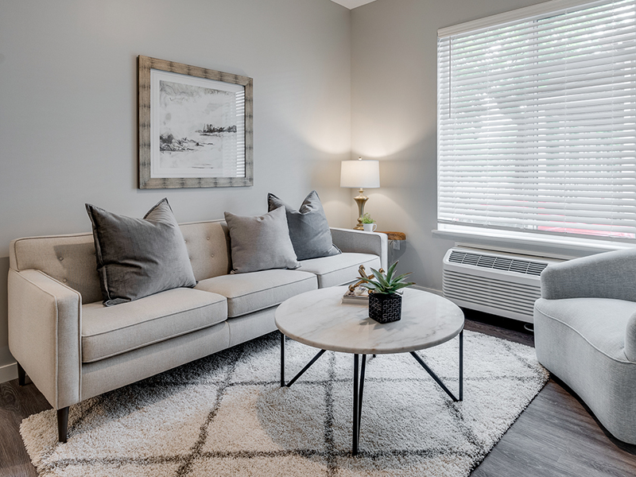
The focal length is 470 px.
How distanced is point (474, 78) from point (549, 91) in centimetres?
62

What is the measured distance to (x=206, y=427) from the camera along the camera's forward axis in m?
2.03

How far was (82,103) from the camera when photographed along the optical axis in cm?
275

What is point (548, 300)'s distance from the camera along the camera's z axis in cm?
248

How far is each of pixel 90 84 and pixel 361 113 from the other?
2.41 meters

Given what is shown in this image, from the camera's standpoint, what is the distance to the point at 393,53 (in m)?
4.10

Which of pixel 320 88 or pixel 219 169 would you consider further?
pixel 320 88

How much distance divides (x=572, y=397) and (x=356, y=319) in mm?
1163

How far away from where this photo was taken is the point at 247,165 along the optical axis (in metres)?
3.65

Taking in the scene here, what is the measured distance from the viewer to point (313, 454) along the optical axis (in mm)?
1801

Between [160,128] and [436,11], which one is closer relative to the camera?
[160,128]

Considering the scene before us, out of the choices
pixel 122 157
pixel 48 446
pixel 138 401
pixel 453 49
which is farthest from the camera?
pixel 453 49

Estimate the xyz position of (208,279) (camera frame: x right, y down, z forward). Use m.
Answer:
(-0.68, 0.26, 2.96)

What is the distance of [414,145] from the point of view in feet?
13.2

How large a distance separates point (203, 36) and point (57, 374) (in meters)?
2.39

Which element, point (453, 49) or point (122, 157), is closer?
point (122, 157)

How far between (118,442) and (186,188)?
5.89 ft

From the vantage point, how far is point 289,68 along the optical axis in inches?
155

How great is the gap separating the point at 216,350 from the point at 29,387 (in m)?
0.97

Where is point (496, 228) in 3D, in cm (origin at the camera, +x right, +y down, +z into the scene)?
(140, -8, 357)

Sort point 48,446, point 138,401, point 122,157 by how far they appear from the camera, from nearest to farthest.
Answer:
point 48,446
point 138,401
point 122,157

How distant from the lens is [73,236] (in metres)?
2.61

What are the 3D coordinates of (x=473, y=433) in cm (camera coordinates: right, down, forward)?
(65, 81, 190)
